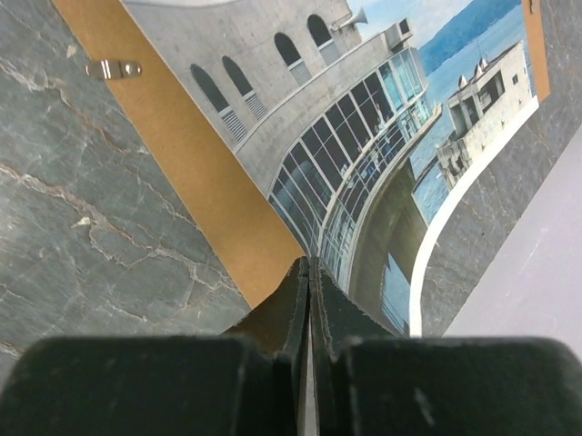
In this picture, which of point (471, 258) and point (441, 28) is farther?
point (471, 258)

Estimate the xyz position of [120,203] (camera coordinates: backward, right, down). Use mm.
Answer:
(-203, -86, -7)

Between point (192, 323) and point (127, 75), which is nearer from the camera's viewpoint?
point (127, 75)

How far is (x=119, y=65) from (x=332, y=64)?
13.1cm

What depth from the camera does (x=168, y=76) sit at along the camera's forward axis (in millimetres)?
206

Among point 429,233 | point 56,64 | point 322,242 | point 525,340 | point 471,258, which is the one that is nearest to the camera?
point 525,340

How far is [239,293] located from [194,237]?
0.048 meters

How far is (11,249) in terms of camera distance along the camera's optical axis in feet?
0.601

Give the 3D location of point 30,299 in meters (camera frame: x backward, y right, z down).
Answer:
(-0.190, -0.122, 0.038)

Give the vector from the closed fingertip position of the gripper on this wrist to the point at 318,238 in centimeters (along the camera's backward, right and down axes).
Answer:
(-12.4, 1.2, -0.3)

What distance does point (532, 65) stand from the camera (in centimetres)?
39.2

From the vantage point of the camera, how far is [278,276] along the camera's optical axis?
26.1cm

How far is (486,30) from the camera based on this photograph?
1.118ft

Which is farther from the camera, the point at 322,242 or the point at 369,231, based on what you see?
the point at 369,231

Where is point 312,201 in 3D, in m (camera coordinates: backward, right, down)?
(-0.264, 0.015, -0.011)

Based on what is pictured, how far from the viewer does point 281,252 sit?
0.259 meters

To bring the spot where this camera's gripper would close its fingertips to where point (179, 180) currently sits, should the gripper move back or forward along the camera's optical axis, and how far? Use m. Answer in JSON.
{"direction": "forward", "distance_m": 0.068}

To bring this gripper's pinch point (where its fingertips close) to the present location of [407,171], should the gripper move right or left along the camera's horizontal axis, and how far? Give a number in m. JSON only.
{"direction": "right", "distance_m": 0.088}

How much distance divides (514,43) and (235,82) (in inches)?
11.91

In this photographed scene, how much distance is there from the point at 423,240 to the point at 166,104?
0.775 ft

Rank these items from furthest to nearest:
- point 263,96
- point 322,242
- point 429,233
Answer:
1. point 429,233
2. point 322,242
3. point 263,96

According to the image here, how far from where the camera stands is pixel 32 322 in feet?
0.630

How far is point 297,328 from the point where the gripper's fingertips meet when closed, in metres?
0.068

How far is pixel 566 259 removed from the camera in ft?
1.354

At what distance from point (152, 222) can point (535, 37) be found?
1.360 feet

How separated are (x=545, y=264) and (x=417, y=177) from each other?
22.5 centimetres

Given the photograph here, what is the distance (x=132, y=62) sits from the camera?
0.195 metres
